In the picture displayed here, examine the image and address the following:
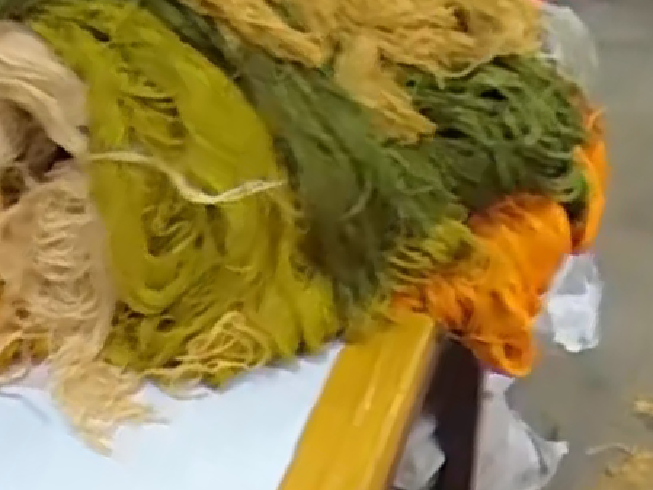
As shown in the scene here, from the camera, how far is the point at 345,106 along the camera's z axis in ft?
1.667

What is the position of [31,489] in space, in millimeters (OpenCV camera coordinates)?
(-150, 124, 480)

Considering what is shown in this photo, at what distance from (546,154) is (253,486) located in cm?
24.3

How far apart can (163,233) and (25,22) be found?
14.1 cm

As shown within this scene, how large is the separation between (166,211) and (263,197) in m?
0.053

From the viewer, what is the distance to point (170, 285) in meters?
0.510

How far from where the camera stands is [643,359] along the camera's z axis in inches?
58.56

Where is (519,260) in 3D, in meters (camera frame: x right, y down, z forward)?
(0.111, 0.009, 0.549)

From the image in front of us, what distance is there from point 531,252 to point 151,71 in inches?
9.36

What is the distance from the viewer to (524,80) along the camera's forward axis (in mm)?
561

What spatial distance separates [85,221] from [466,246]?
0.701 feet

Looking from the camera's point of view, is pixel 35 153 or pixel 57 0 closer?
pixel 57 0

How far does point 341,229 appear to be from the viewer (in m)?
0.510

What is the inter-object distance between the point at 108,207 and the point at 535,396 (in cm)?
92.6

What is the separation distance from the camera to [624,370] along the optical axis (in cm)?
147.3

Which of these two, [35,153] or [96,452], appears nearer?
[96,452]

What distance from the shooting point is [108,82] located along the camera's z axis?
488mm

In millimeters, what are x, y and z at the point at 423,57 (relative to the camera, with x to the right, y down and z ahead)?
(55, -107, 538)

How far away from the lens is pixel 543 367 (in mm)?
1300

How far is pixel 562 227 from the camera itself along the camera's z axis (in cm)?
56.9
